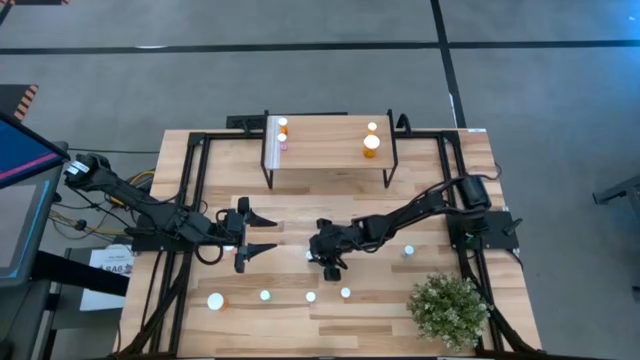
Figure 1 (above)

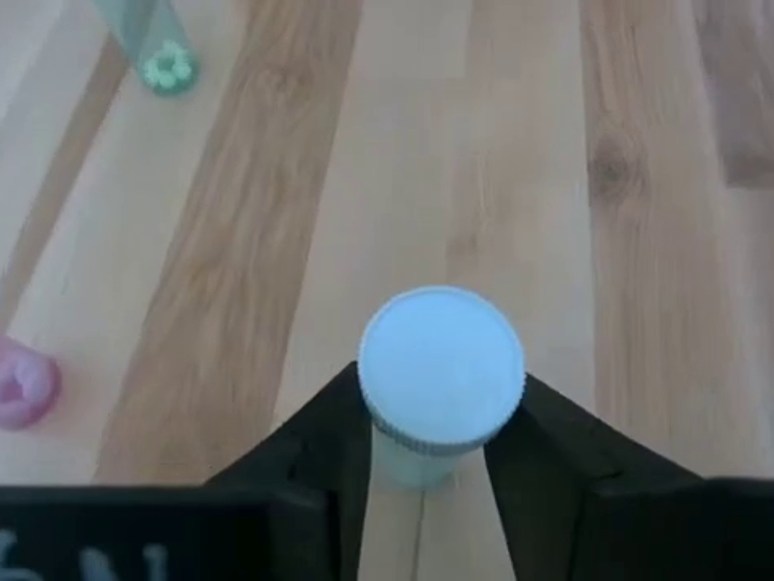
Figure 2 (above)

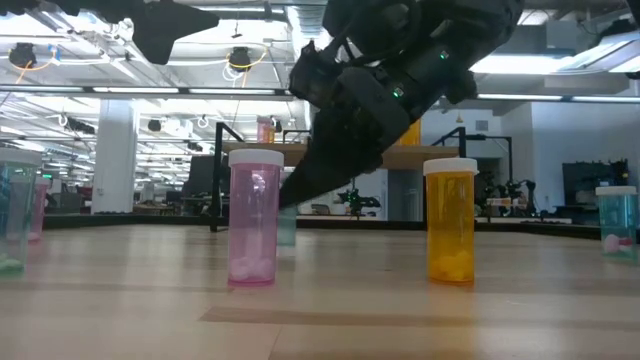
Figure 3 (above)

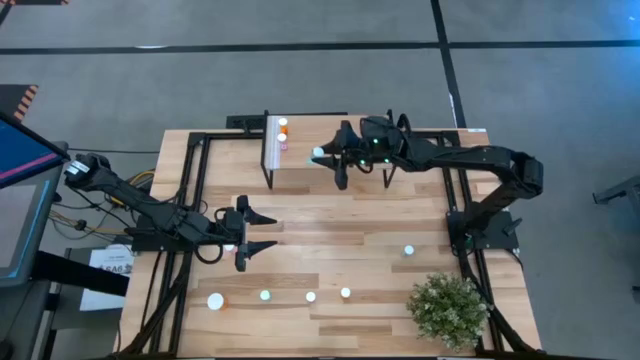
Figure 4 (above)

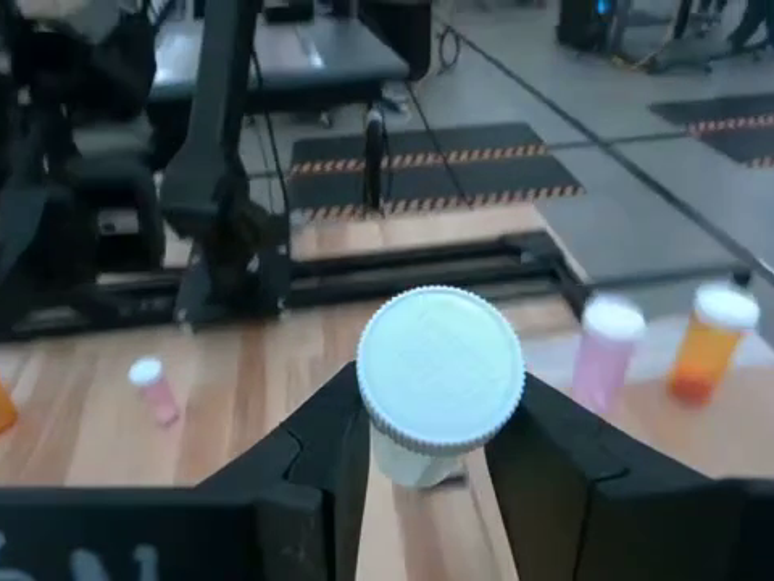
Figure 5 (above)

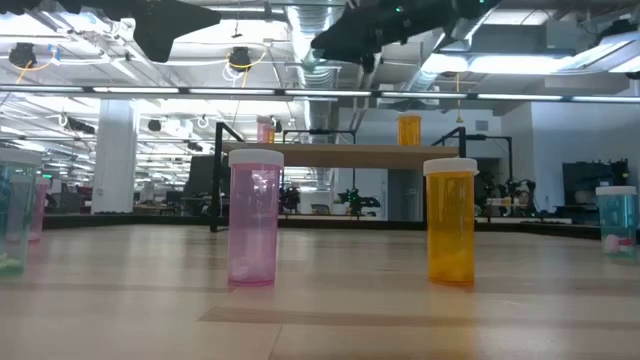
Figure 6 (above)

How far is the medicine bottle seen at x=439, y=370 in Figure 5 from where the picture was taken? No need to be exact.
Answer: 8 centimeters
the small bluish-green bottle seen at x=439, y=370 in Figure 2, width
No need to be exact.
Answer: 3 centimeters
